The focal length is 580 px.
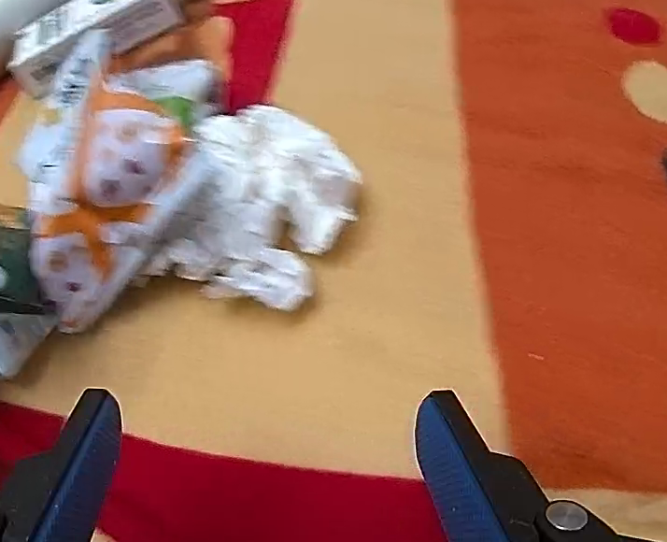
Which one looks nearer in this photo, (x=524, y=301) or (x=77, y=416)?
(x=77, y=416)

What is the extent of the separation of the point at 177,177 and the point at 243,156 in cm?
2.6

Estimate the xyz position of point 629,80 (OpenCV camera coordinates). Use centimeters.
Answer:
(12.5, -7.7, 20.9)

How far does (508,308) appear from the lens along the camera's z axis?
17.0cm

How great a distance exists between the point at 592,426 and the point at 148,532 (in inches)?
5.13

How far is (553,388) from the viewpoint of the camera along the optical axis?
15.3cm

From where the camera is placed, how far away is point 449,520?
9.7 cm

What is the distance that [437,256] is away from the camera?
18.5 cm

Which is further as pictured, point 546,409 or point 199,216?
point 199,216

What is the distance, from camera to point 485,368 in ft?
0.528

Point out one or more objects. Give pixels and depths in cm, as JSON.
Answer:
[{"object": "tissue", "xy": [283, 192], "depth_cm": 18.4}]

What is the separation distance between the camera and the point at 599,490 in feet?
0.439

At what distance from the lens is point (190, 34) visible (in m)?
0.298

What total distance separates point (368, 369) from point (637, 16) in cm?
21.2

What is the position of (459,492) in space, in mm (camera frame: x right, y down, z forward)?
(23, 39, 94)

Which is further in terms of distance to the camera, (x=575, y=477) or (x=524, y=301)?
(x=524, y=301)

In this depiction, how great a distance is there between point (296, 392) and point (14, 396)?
11.0 centimetres

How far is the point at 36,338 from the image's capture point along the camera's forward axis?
0.181 metres
